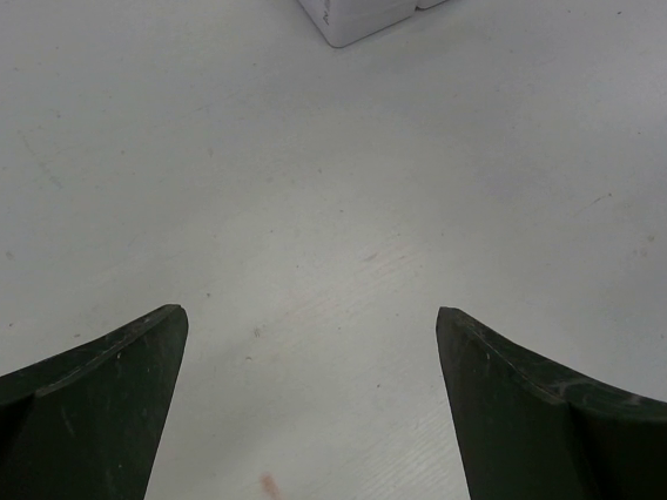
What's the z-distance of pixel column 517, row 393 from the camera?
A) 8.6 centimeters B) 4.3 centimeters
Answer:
A
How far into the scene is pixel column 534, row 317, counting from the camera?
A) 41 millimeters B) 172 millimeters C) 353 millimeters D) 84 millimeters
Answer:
C
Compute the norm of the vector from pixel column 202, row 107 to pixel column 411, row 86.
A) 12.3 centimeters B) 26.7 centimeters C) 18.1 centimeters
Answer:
C
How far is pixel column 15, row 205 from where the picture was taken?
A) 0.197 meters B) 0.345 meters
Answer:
B
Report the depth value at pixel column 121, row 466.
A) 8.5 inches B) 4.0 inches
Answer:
B
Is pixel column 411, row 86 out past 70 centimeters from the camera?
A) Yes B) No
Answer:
B
